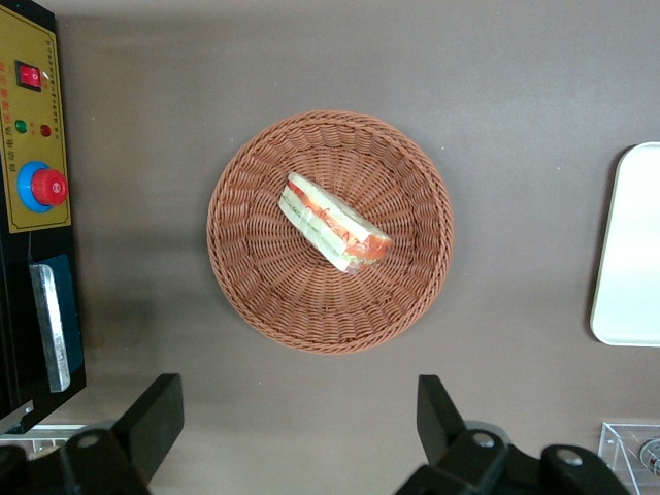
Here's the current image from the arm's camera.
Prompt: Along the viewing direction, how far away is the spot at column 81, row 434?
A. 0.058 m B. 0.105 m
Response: B

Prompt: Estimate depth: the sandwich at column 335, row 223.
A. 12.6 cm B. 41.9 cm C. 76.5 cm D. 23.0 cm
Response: B

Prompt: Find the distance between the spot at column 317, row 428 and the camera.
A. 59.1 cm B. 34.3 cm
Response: A

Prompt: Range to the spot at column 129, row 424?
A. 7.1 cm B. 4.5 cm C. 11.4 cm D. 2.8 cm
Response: C

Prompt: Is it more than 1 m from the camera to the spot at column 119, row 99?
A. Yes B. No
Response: B

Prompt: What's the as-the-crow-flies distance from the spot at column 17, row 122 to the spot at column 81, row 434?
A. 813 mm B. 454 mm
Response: B

